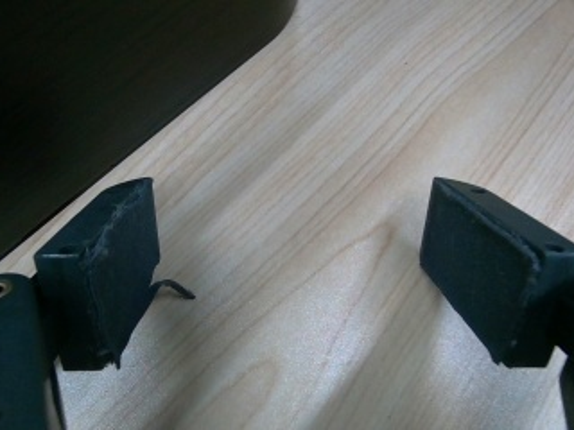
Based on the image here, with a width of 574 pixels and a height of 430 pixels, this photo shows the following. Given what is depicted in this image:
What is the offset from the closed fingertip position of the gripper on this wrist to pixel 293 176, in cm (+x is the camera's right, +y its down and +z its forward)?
(-0.2, -1.3, 0.3)

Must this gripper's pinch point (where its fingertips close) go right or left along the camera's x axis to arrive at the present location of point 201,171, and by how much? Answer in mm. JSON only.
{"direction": "left", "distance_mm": 29}

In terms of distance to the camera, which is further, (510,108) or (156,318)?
(510,108)

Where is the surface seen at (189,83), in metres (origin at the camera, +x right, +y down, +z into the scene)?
(-0.029, -0.039, 0.115)

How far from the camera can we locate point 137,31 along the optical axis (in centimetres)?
8.8

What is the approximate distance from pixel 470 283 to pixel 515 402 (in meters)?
0.04

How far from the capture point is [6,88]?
7.1cm

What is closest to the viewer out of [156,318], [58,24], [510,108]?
[58,24]

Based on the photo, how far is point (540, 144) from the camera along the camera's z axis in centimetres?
12.6

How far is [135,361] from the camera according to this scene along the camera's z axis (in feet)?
0.30

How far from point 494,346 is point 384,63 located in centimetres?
9.9

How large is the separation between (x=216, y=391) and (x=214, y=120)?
78 millimetres

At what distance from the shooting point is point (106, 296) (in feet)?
0.23

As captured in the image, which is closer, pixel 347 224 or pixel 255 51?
pixel 347 224

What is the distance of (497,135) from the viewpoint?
126 mm

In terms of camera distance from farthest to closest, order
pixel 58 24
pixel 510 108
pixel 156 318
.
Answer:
pixel 510 108, pixel 156 318, pixel 58 24

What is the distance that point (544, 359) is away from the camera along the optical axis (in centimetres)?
7.3

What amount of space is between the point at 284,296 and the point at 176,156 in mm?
52

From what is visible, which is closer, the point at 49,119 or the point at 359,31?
the point at 49,119

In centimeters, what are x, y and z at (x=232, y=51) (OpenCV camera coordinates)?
(-1.7, -5.2, 12.2)

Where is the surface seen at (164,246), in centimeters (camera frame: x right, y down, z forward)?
(-3.3, 0.8, 10.4)

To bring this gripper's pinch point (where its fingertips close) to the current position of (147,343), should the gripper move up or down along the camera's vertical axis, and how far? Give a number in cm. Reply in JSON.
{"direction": "down", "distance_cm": 2.9}

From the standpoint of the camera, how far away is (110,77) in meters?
0.09

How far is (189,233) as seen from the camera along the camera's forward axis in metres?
0.10

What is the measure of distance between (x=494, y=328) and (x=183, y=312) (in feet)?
0.23

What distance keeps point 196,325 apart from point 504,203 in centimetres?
7.5

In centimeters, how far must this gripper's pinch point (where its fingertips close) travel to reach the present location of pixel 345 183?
1.8
